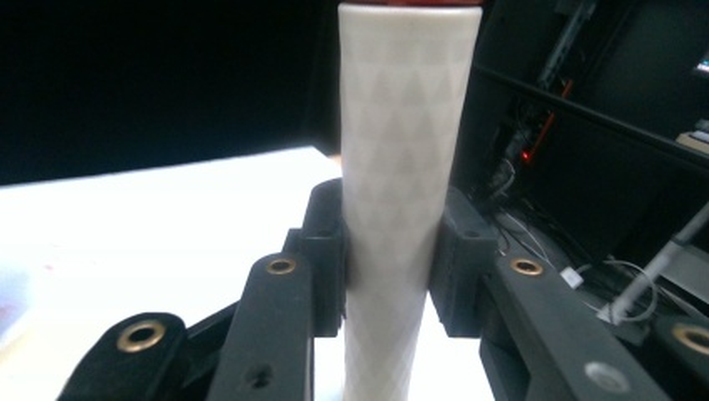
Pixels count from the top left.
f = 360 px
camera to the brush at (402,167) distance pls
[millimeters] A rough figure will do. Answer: 72 mm
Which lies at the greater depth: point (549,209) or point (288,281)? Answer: point (549,209)
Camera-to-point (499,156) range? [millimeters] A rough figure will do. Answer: 1677 mm
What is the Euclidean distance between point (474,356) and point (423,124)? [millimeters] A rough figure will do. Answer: 262 mm
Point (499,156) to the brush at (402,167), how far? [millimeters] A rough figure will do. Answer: 1747 mm
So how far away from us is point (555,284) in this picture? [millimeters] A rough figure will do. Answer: 67 mm
